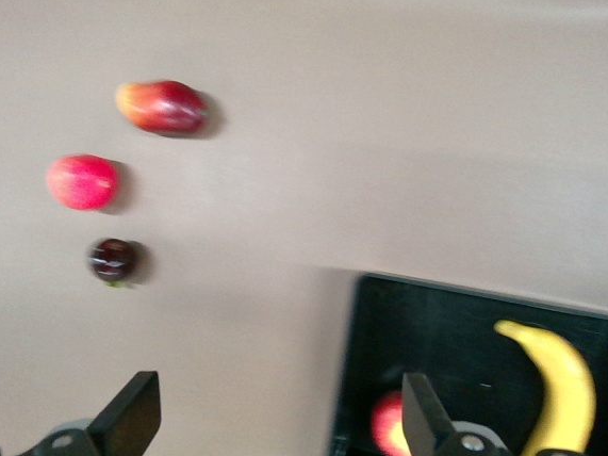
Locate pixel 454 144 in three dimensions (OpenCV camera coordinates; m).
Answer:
(0.173, -0.096, 0.475)

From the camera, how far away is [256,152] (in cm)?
53.2

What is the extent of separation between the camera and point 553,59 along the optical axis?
1.478ft

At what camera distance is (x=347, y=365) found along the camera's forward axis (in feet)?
1.651

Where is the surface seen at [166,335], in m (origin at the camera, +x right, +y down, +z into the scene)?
(-0.189, 0.148, 0.565)

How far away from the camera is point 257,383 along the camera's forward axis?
53.4cm

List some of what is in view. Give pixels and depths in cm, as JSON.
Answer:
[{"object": "banana", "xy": [564, 388], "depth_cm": 42.0}, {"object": "apple", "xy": [389, 427], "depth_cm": 42.9}]

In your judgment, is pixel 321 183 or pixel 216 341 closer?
pixel 321 183

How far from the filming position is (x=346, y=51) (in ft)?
1.651

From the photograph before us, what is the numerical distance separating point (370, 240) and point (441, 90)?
0.631ft

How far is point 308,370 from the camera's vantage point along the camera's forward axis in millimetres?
517

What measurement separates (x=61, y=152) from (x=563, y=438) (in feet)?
2.399

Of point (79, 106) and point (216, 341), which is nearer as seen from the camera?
point (216, 341)

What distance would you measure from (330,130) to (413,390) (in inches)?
16.24

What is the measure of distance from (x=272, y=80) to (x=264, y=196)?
147 mm

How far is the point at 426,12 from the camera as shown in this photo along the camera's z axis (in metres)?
0.482

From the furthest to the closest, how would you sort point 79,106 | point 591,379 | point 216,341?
point 79,106 > point 216,341 > point 591,379

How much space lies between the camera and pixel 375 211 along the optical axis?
49.6cm
